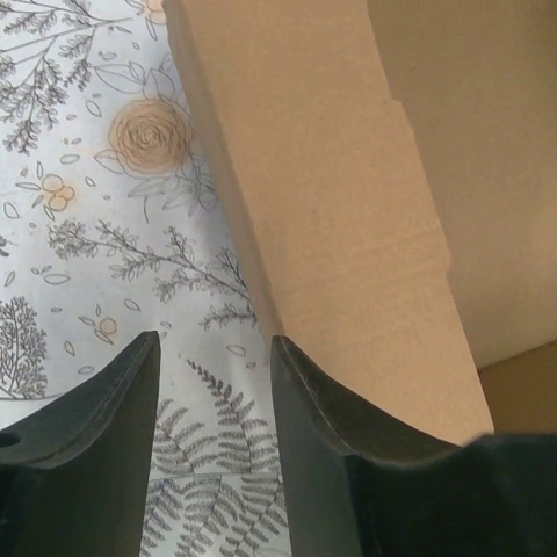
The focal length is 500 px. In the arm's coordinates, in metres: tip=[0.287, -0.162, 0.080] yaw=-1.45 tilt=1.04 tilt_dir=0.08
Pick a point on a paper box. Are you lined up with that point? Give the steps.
Paper box: pixel (460, 151)
Going straight down, the gripper lands at: (209, 354)
Gap right in the picture ≈ 0.115 m
Gap up in the picture ≈ 0.092 m
Picture right, in the arm's axes = (cos(yaw), sin(yaw)) = (cos(-1.45), sin(-1.45)) = (0.121, -0.993)
Picture up, in the arm's axes = (-sin(yaw), cos(yaw)) = (0.993, 0.121)
Move = gap right × picture right + gap up × picture up = 0.115 × (0.121, -0.993) + 0.092 × (0.993, 0.121) = (0.105, -0.103) m
New position = tip + move = (0.287, -0.162) + (0.105, -0.103) = (0.392, -0.265) m
Distance to move = √(0.105² + (-0.103)²) = 0.147 m
Lined up (within 0.02 m)? 0.147 ≥ 0.02, so no
